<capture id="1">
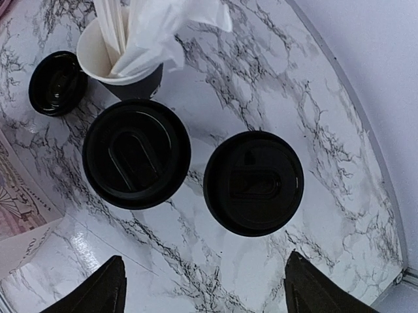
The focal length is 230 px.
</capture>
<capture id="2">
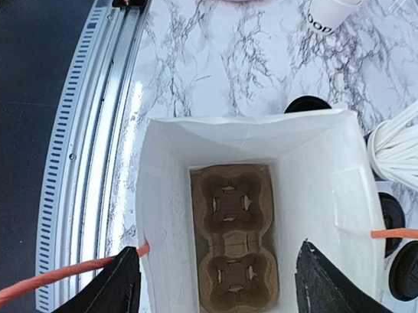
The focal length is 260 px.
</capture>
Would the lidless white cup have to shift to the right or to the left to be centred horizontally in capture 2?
Left
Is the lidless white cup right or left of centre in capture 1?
Left
